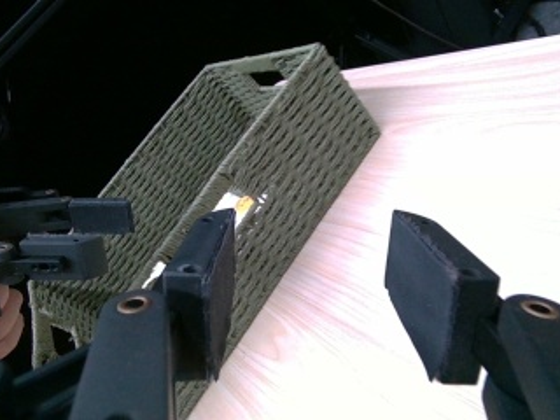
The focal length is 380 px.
A straight line from the surface at <391, 333> to the surface at <130, 335> would be 24.6 centimeters long.
The surface at <424, 391> appears at a camera distance of 23.8 centimeters.
The surface at <391, 333> is at a depth of 27.3 centimeters.
The depth at the surface at <188, 154> is 55.7 centimeters.
In this photo, of the surface at <251, 163> and the surface at <331, 53>, the more distant one is the surface at <331, 53>.
The surface at <331, 53> and the surface at <188, 154> are 105.8 centimeters apart.
In terms of distance to the camera, between the surface at <130, 335> and the surface at <319, 142> the larger belongs to the surface at <319, 142>.
The distance of the surface at <319, 142> from the surface at <251, 163> is about 7.7 centimeters.
